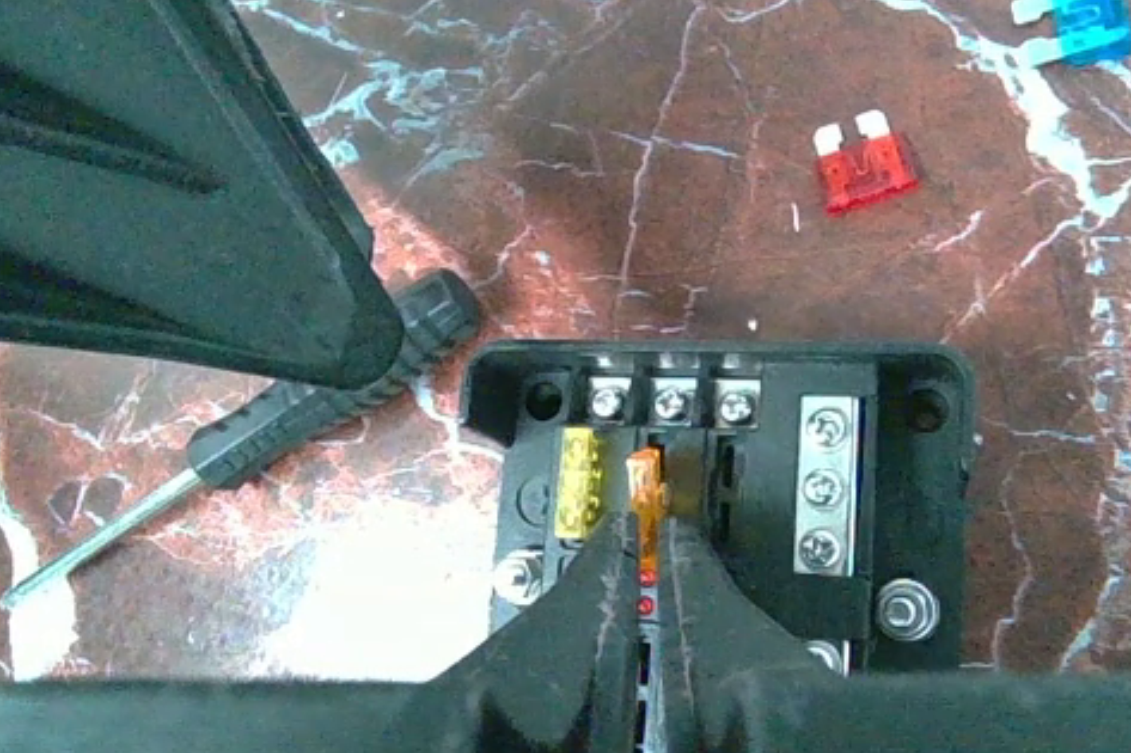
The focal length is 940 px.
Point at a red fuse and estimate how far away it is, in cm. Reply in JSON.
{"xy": [866, 173], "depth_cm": 18.4}
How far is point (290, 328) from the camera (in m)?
0.134
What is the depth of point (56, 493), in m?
0.233
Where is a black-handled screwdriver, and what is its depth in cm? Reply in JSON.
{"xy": [285, 414], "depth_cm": 20.0}
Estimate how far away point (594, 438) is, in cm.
16.4
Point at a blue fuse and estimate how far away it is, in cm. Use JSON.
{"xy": [1093, 29], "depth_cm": 17.6}
